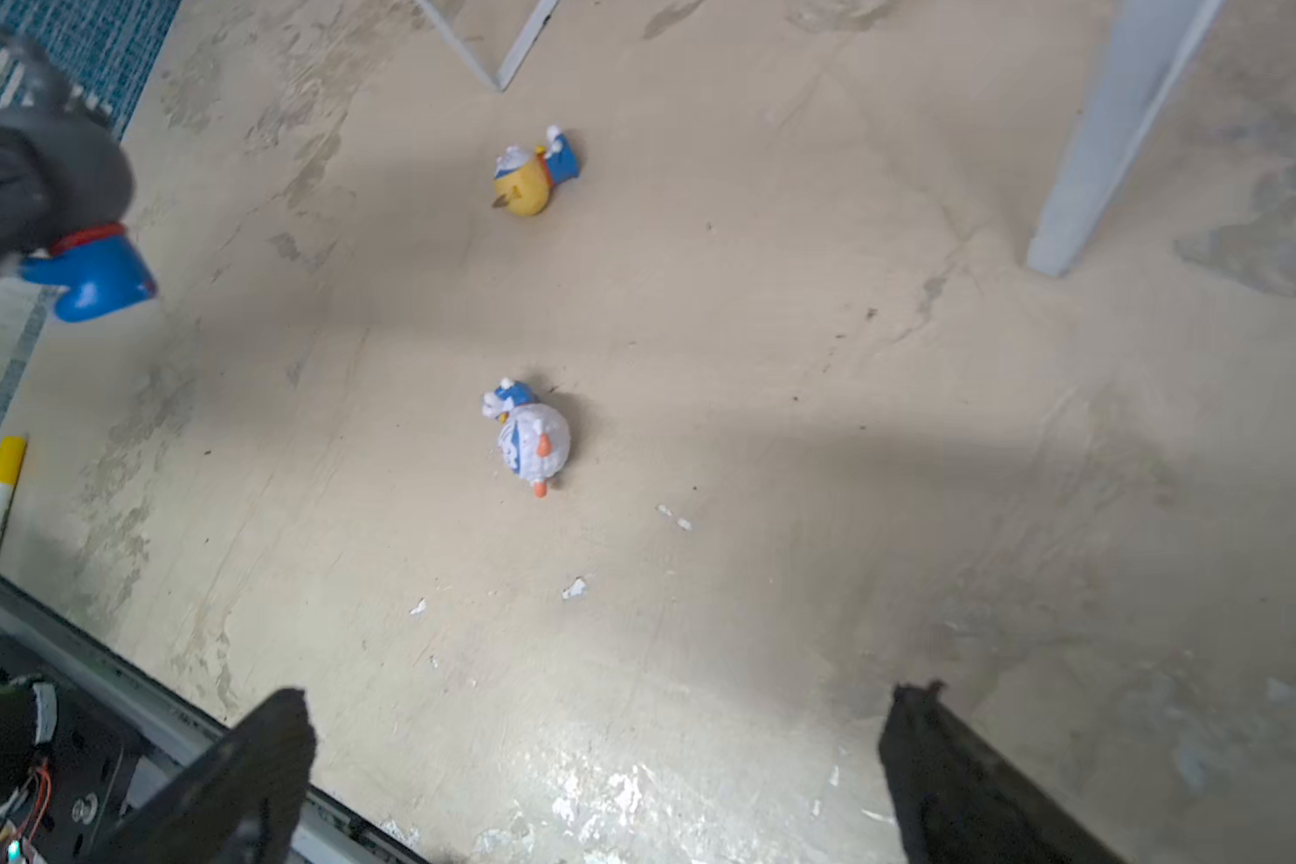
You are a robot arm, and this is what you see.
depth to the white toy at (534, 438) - 23.3 cm
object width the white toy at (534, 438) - 2.6 cm
